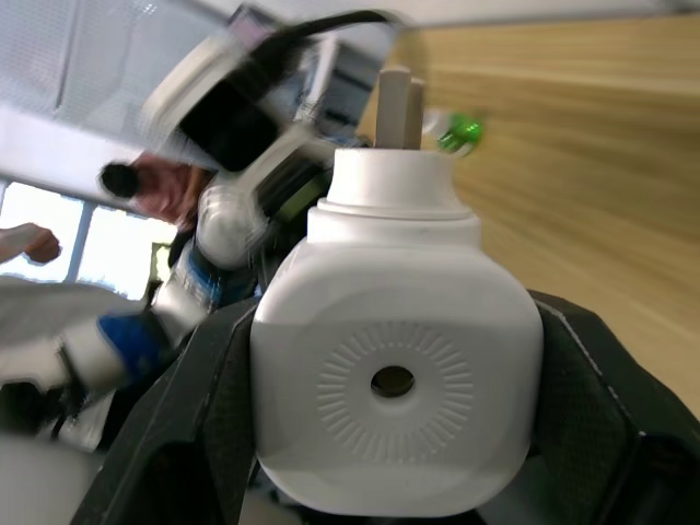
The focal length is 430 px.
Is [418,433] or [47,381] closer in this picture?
[418,433]

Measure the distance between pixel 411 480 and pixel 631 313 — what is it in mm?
261

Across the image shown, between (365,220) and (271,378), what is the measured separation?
0.110 feet

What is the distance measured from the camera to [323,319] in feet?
0.25

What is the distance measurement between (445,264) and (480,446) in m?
0.04

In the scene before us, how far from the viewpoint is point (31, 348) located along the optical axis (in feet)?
1.04

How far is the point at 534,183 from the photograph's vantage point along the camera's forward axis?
0.37 m

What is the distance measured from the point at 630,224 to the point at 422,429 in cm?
28.2

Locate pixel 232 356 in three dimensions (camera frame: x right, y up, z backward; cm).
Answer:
(-2.0, -1.6, -7.3)

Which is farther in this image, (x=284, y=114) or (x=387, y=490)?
(x=284, y=114)

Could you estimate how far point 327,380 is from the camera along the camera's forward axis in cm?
7.9

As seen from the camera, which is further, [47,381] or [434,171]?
[47,381]

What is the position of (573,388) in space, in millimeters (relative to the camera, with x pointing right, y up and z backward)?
(37, -20, -70)

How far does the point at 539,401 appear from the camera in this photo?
84 mm

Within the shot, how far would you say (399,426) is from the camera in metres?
0.08

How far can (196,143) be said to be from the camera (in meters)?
0.18

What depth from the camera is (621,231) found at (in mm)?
296

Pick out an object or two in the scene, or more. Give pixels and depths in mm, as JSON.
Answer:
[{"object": "heater", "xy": [394, 383], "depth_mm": 83}]
